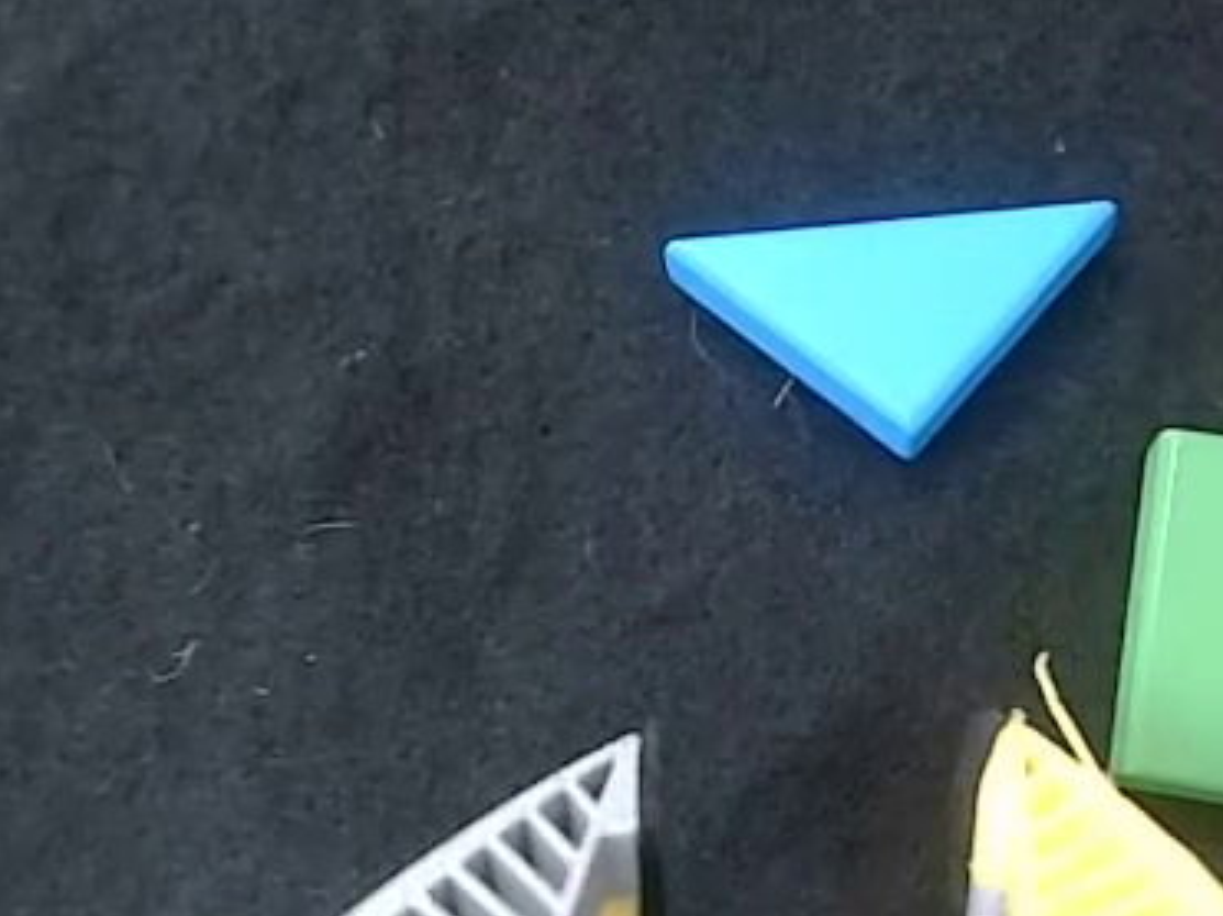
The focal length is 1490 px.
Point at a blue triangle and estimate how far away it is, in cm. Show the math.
Location: (888, 317)
Endpoints: (889, 222), (910, 455)
Apparent size = sqrt((910 - 889)**2 + (455 - 222)**2) = 234 px
Actual size ~ 2.6 cm
Depth = focal length * actual size / apparent size = 1490 * 2.6 / 234 = 16.6 cm
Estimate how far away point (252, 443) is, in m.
0.166
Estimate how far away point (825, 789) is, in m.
0.151
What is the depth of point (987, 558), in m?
0.156
